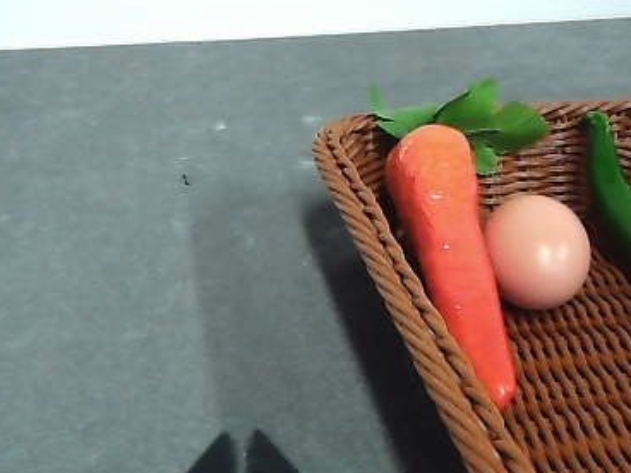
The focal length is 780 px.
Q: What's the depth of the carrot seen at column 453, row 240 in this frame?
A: 32.5 cm
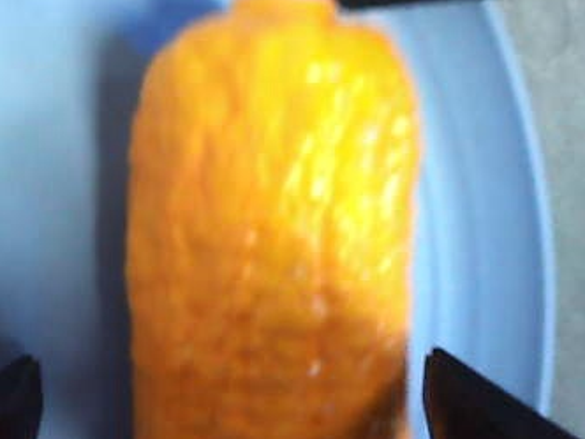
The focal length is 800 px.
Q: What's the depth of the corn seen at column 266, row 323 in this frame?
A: 11.2 cm
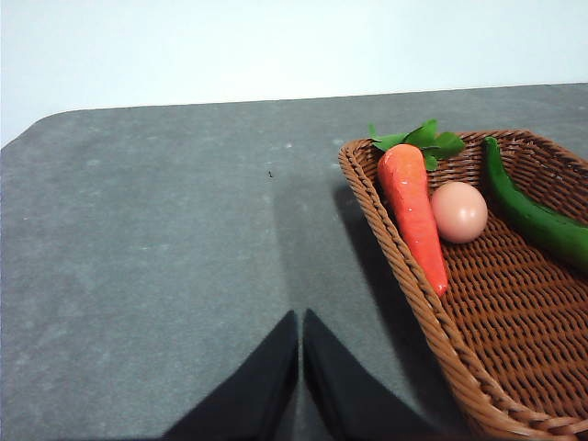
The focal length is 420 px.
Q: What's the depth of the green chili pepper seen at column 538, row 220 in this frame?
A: 32.0 cm
